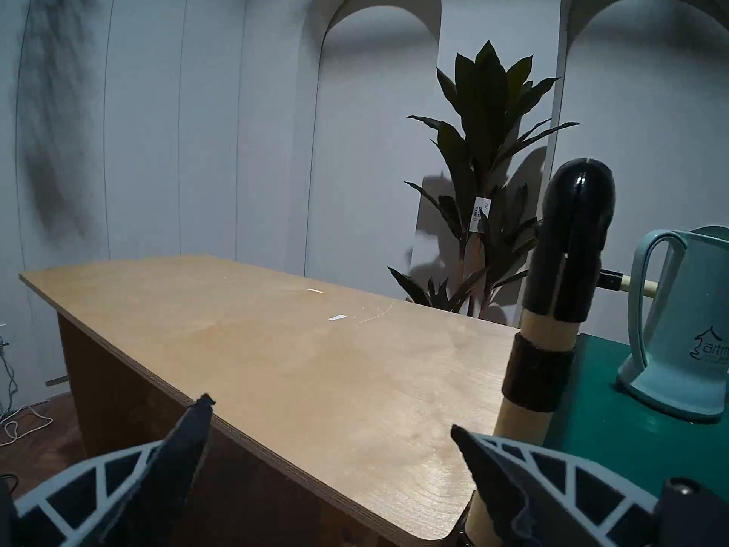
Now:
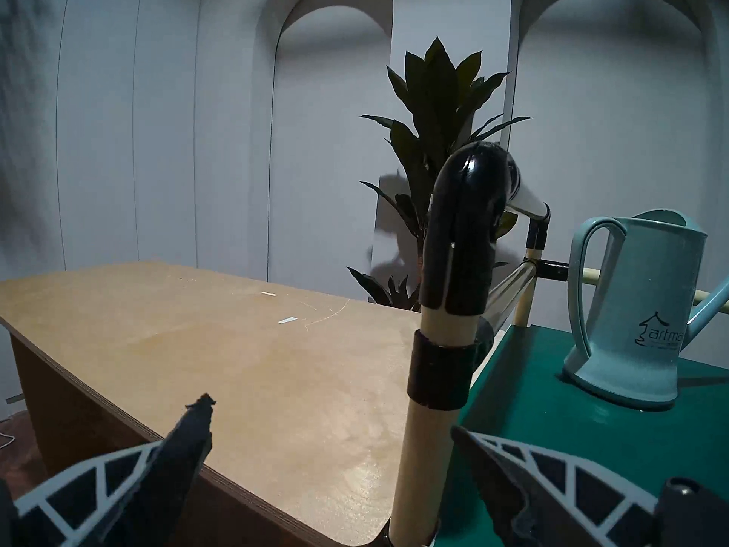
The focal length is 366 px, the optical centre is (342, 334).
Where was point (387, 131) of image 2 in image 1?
[434, 132]
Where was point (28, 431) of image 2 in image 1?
[68, 414]
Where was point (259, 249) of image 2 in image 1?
[298, 246]
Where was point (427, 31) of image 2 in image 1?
[478, 33]
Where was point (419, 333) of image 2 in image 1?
[520, 336]
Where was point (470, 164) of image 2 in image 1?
[582, 181]
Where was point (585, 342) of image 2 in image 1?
[642, 353]
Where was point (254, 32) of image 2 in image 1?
[300, 30]
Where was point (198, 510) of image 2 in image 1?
[231, 500]
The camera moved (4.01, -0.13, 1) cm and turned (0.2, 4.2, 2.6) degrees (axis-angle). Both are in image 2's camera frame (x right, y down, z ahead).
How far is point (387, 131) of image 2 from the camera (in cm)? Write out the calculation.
Same point in image 1: (434, 132)
Lens distortion: too large to triangulate
Estimated depth ≈ 170.6 cm
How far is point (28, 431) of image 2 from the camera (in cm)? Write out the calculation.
Same point in image 1: (68, 414)
Lens distortion: too large to triangulate
Estimated depth ≈ 144.1 cm
